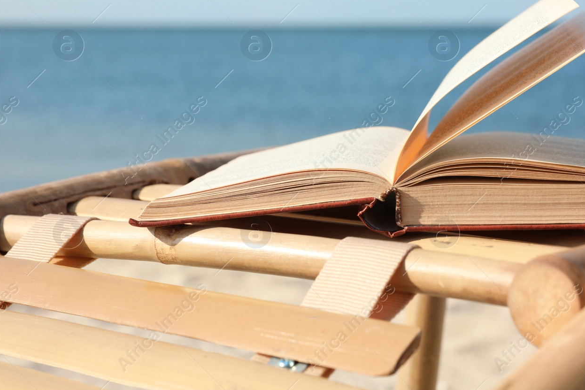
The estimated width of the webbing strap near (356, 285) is 40 mm.
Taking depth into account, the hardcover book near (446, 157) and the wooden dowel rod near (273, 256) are 100 mm apart.
